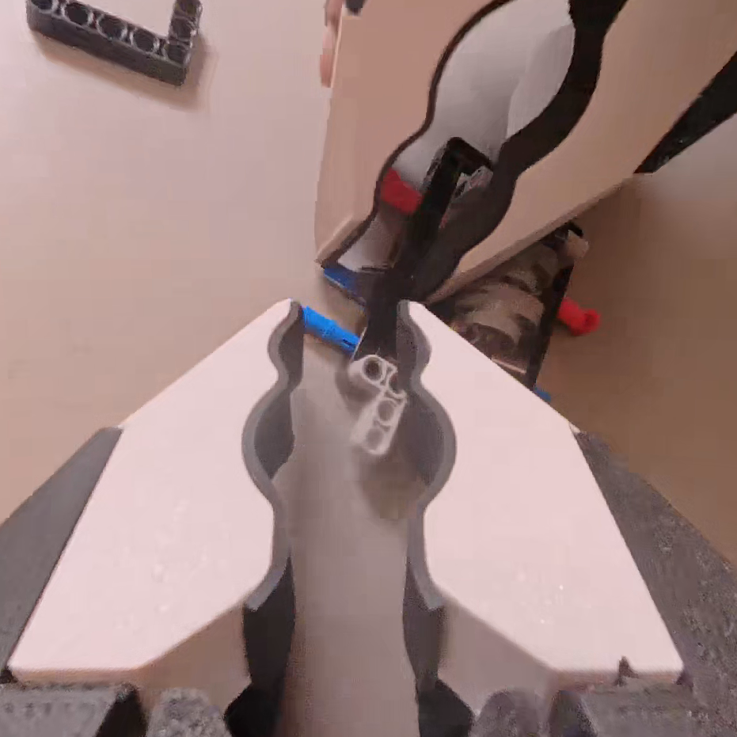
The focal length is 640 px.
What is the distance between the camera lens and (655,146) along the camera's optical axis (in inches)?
5.45

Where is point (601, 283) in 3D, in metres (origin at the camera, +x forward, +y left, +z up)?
(0.229, -0.082, 0.031)

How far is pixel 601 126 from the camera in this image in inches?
5.30

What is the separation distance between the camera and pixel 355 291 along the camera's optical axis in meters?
0.176

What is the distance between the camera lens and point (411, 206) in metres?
0.186

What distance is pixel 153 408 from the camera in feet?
0.322

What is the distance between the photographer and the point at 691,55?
0.411 feet

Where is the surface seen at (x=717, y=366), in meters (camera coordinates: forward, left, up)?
(0.248, -0.134, 0.002)

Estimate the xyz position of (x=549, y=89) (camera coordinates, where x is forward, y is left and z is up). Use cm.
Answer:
(15.9, -4.5, 7.0)

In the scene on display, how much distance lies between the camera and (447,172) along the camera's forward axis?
0.188 m

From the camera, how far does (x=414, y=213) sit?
0.606 ft

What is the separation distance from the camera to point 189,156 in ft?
0.550
